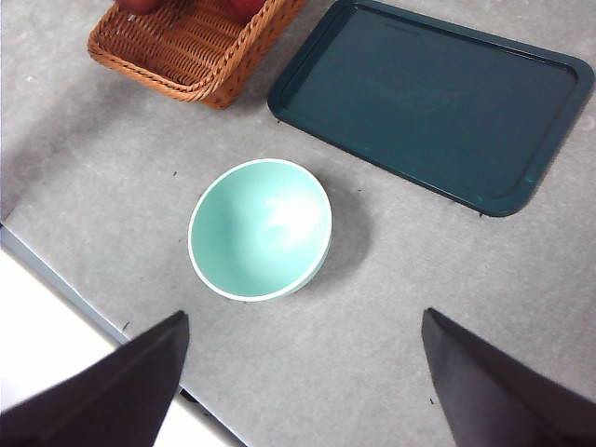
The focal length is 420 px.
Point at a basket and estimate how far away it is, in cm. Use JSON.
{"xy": [192, 42], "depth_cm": 49.5}
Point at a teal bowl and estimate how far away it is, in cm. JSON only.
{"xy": [261, 228], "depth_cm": 38.6}
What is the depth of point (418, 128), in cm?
38.3
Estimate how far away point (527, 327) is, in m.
0.306
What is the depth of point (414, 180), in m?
0.365
